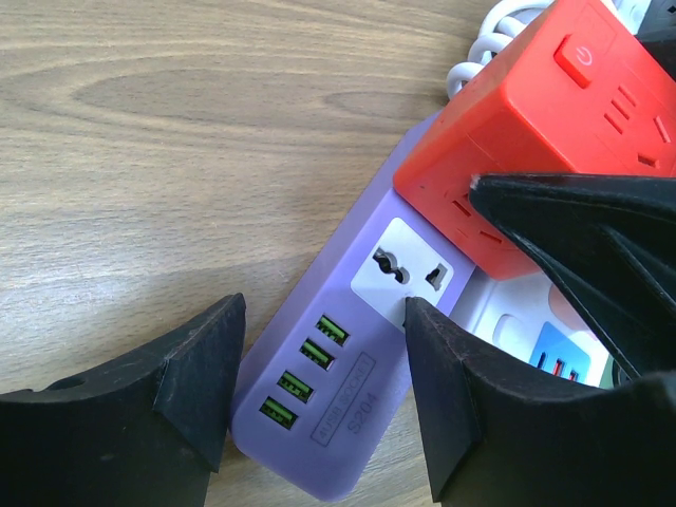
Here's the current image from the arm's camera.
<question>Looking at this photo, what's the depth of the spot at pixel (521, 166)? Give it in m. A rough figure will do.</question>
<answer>Its depth is about 0.11 meters.</answer>
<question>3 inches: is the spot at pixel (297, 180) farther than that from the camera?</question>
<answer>yep</answer>
